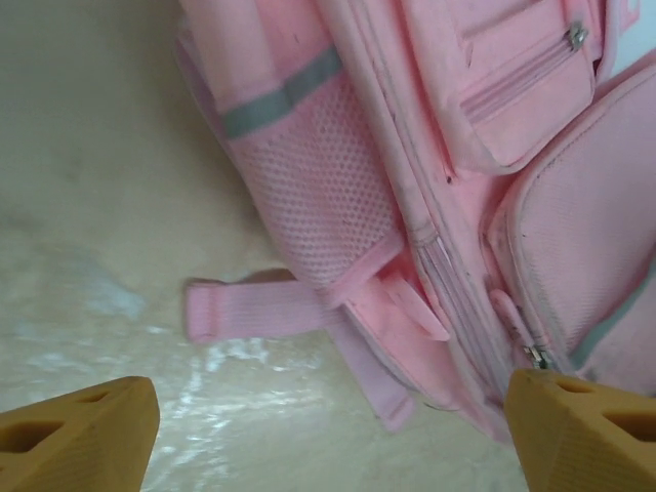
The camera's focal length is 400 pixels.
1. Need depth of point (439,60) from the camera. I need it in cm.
13.7 centimeters
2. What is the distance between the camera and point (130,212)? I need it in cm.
16.2 centimeters
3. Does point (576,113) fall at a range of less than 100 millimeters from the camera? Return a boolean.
false
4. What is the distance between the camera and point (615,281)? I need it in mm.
219 millimeters
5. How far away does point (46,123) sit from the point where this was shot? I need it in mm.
145 millimeters
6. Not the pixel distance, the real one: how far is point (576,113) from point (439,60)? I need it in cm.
10.6 centimeters
